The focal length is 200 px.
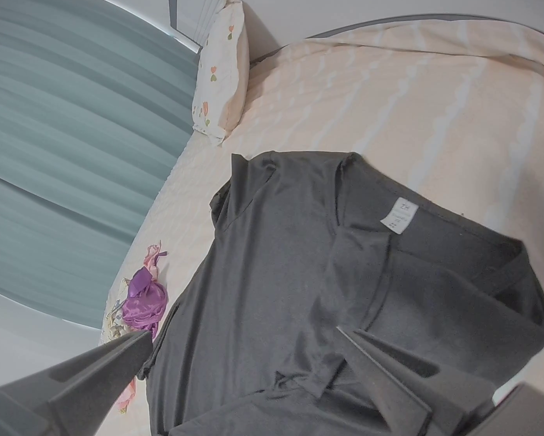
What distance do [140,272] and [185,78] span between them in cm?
139.5

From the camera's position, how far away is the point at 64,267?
1244 mm

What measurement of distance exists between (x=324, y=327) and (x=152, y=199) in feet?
5.455

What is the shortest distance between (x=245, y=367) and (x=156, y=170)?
5.111 feet

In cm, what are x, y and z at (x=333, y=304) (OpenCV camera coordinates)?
(5.6, 7.4, 16.7)

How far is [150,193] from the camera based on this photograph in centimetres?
143.0

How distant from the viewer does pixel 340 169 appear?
0.713ft

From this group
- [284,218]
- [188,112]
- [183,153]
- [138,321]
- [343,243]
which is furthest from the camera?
[188,112]

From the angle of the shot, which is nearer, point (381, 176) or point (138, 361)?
point (138, 361)

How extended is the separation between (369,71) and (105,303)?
103.54 inches

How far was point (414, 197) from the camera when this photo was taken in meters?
0.161

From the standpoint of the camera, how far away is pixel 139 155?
4.161ft

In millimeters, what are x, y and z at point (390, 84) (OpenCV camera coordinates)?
(163, -175, 226)

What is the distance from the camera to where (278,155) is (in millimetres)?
300

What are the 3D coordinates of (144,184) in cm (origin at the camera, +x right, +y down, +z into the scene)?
(-99.0, -27.8, 137.9)

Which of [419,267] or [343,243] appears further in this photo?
[343,243]

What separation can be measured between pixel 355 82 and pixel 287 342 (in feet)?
1.193

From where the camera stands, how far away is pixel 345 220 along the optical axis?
0.198 metres

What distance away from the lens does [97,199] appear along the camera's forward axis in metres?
1.237

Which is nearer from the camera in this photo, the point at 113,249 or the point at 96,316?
the point at 113,249

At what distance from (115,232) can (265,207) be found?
174.7cm

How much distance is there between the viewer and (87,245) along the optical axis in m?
1.304

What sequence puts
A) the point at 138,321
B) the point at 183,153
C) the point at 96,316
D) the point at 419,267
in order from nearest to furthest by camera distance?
the point at 419,267
the point at 138,321
the point at 183,153
the point at 96,316
